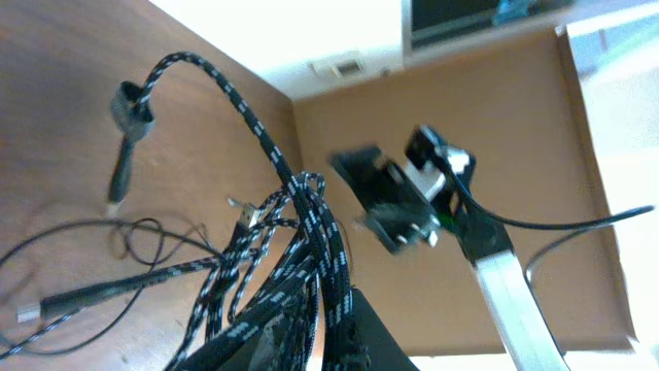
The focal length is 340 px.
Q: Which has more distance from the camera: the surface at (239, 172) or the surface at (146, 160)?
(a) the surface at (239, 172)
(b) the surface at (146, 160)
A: (a) the surface at (239, 172)
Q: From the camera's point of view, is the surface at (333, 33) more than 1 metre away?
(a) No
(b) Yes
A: (a) No
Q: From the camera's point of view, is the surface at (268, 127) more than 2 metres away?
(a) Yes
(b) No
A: (b) No
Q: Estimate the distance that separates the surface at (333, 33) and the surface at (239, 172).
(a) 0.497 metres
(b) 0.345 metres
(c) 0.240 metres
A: (b) 0.345 metres
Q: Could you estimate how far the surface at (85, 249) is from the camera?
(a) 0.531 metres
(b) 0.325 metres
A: (b) 0.325 metres
